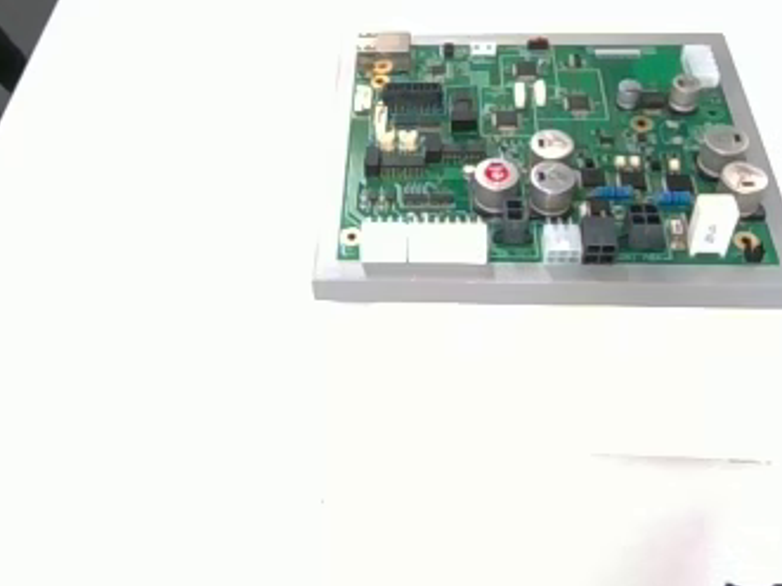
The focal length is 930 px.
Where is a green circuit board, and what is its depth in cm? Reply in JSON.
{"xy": [412, 128], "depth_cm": 44.4}
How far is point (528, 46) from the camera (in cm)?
48.5
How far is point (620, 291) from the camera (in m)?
0.37
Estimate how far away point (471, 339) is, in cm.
53.0
